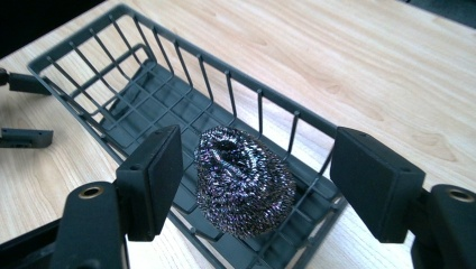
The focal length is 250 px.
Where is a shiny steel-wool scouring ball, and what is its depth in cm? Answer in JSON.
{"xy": [247, 184], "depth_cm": 12.2}
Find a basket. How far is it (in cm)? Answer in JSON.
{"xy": [150, 84], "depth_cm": 24.7}
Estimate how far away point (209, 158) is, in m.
0.133
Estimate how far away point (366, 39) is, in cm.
29.5
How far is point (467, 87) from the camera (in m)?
0.247
